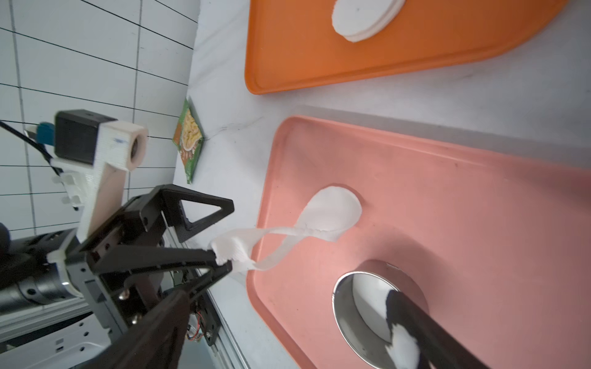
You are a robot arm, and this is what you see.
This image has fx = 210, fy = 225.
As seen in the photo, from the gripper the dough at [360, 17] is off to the right.
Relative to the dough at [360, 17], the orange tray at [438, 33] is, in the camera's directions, 5 cm to the right, 4 cm down and 3 cm back.
